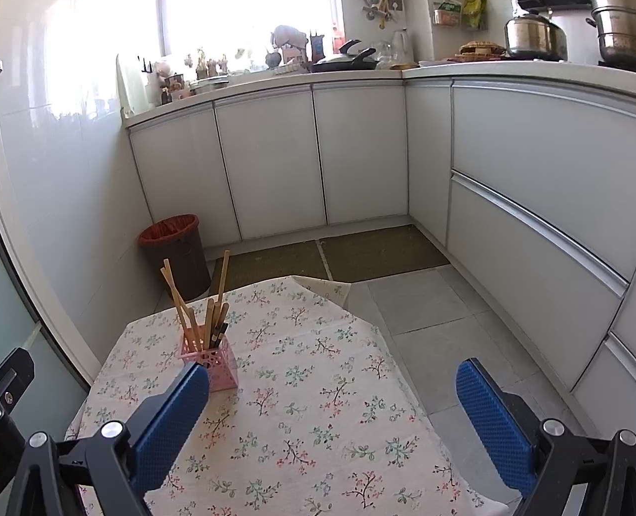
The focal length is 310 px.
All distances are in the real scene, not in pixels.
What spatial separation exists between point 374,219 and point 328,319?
0.938 metres

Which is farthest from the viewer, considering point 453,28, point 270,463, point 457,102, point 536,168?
point 453,28

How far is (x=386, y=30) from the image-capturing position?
1.440 m

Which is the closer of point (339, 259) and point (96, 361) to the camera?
point (96, 361)

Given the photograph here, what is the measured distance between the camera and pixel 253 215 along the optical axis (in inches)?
53.85

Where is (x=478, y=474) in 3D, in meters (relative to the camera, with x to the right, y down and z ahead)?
(0.347, 0.470, 0.480)

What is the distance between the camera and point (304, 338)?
1.912 ft

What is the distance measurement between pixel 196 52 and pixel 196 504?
79.10 inches

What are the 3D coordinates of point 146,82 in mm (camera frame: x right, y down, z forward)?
(-887, -916, 1218)

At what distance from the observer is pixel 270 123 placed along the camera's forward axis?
117.5 cm

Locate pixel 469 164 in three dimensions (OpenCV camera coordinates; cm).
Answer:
(47.0, -30.2, 85.5)

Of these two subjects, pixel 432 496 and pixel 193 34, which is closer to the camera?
pixel 432 496

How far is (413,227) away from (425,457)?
128.2 cm

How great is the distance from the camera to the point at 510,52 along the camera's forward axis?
71.4 cm

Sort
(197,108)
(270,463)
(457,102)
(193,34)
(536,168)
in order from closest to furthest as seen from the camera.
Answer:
(270,463), (536,168), (457,102), (197,108), (193,34)

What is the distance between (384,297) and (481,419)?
1012 mm

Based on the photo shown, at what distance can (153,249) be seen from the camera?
1.066m

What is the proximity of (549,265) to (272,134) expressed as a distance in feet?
3.598

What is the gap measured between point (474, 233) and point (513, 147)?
13.71 inches

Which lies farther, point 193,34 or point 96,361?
point 193,34

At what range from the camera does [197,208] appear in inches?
51.30

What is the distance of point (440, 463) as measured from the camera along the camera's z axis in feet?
1.059

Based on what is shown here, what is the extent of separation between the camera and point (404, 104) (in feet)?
3.931
